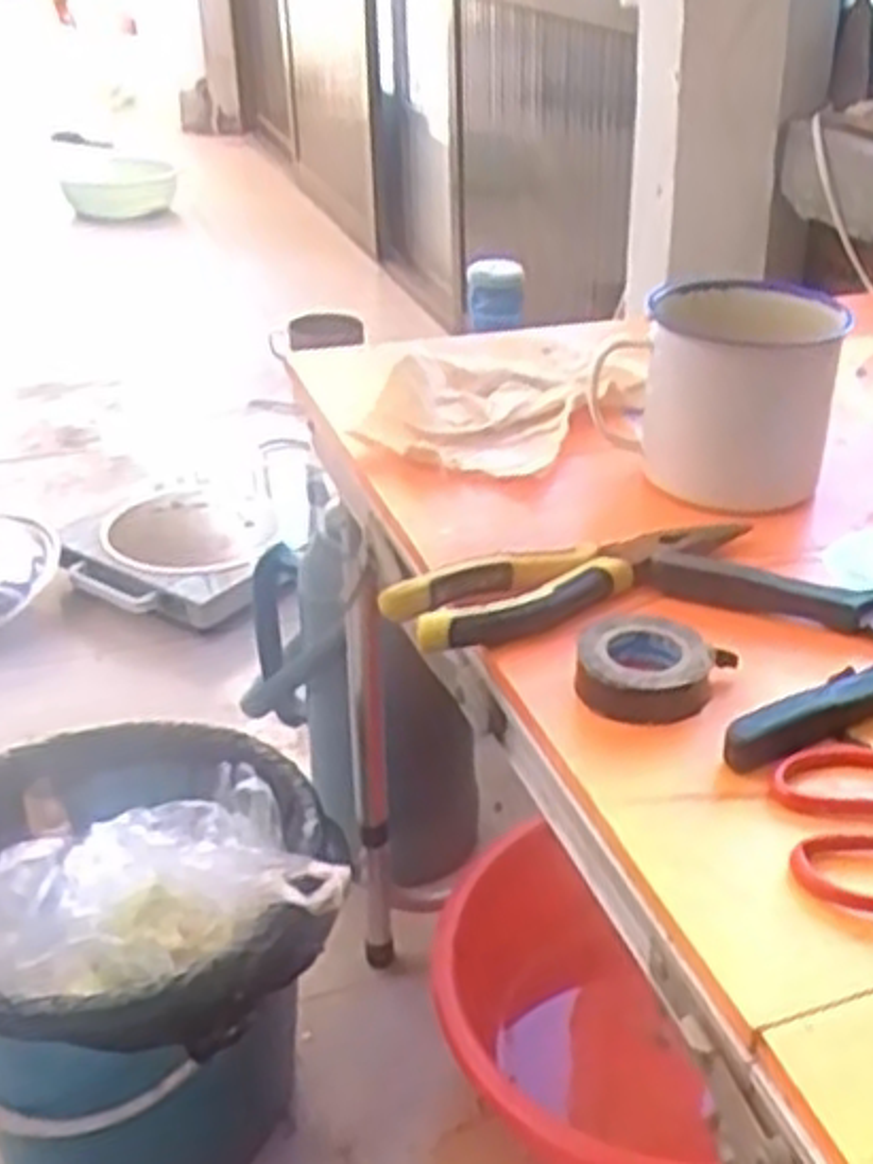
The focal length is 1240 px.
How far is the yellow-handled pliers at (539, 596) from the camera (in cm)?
56.9
